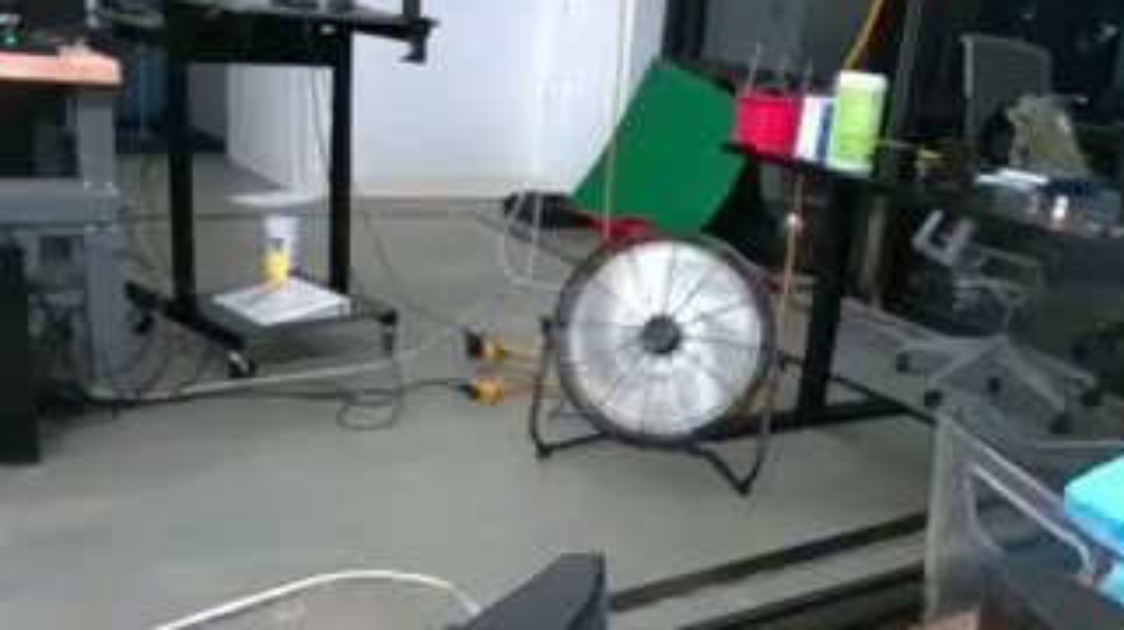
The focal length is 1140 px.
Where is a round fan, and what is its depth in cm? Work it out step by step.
Pixel: (660, 309)
Edges: (554, 343), (768, 343)
Span in pixels = 768 - 554 = 214 px
Physical span ≈ 46.3 cm
Distance from the camera = focal length × physical span / span in pixels = 1140 × 46.3 / 214 = 246.6 cm
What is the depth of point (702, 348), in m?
2.406
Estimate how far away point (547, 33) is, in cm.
421.4
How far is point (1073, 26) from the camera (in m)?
3.413
